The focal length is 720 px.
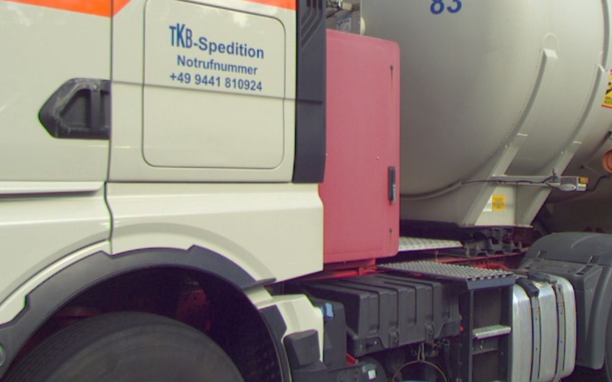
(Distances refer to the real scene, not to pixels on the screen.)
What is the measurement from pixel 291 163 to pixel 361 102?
803mm

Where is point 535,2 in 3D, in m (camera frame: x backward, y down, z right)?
(-4.16, -1.07, 1.35)

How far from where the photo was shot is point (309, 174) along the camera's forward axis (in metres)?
2.93

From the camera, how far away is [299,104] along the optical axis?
2.86 m

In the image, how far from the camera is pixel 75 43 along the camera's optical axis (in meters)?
2.29

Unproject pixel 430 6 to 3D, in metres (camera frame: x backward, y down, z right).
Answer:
(-4.37, -1.09, 0.77)

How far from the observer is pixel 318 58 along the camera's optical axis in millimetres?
3357

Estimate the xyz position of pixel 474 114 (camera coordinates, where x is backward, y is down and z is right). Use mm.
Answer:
(-4334, -447, 1028)

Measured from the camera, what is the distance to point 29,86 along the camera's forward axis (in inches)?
86.3

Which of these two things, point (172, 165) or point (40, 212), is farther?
point (172, 165)

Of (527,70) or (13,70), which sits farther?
(527,70)

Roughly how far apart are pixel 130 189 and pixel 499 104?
258 cm

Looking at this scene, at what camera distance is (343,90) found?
3.41 metres

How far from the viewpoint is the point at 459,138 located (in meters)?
4.43

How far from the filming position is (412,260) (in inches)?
205

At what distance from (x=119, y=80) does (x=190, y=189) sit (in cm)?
45

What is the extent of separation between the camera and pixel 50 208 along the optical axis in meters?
2.26

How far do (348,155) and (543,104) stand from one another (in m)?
1.63

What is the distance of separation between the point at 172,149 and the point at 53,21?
57 centimetres

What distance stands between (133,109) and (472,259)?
3.08 m

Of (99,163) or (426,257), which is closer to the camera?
(99,163)

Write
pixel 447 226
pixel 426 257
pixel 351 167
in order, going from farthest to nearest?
1. pixel 447 226
2. pixel 426 257
3. pixel 351 167

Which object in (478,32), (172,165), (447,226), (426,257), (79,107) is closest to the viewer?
(79,107)
